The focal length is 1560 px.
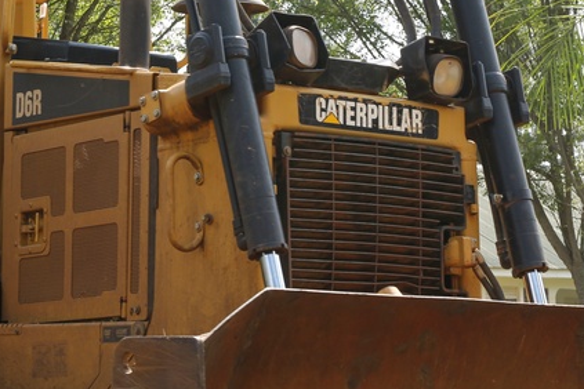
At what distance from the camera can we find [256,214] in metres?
5.18

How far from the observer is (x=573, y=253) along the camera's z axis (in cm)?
2122

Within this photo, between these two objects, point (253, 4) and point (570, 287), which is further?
point (570, 287)

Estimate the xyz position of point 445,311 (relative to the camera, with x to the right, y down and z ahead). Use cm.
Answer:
(47, 36, 482)

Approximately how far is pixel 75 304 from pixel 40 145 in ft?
2.36

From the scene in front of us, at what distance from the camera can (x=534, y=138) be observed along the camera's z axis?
21176 millimetres

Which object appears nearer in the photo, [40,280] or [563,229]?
[40,280]

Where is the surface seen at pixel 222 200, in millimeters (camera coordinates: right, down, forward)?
(-248, 22, 5591)

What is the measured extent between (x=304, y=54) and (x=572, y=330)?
4.67 ft

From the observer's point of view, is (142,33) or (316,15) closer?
(142,33)

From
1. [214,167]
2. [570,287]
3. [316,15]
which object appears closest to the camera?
[214,167]

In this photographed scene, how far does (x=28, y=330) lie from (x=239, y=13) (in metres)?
1.47

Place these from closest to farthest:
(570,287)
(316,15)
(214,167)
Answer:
(214,167), (316,15), (570,287)

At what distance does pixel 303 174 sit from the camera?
18.5 feet

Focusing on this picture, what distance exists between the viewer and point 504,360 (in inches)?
200

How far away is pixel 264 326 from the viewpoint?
4365 mm

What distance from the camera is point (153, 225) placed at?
5.80m

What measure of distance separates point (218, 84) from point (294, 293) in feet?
3.98

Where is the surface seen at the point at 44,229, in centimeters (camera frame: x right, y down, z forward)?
(-100, 14, 625)

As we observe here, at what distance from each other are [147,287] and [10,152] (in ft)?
3.46

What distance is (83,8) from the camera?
1642cm

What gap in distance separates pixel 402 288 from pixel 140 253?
994mm

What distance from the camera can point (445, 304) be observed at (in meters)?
4.80
